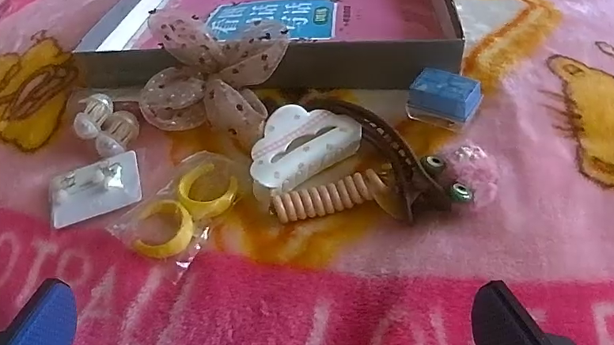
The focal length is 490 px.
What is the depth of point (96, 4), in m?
0.54
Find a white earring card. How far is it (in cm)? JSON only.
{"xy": [94, 189], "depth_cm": 29.8}
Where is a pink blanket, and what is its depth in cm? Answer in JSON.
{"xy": [359, 343], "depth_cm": 21.6}
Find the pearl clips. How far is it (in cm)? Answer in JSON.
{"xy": [106, 118], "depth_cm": 32.1}
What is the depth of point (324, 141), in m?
0.29
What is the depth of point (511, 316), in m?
0.09
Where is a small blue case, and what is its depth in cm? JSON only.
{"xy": [442, 94], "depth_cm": 29.5}
